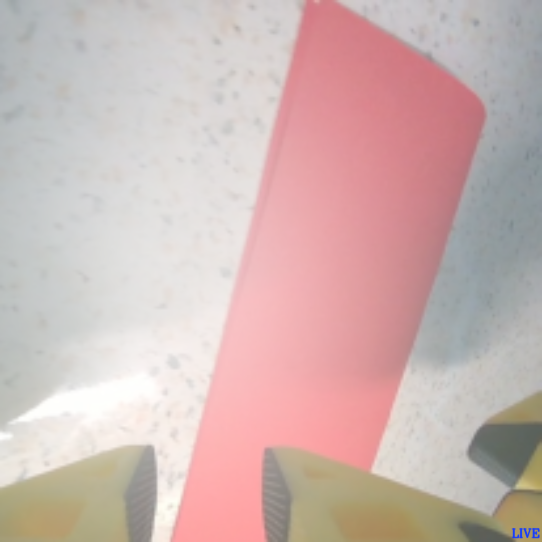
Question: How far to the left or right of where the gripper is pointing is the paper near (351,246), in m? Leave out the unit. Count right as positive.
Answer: 0.044

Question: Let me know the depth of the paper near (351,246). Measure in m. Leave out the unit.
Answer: 0.149

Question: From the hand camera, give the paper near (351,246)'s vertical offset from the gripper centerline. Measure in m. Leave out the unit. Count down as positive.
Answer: -0.018

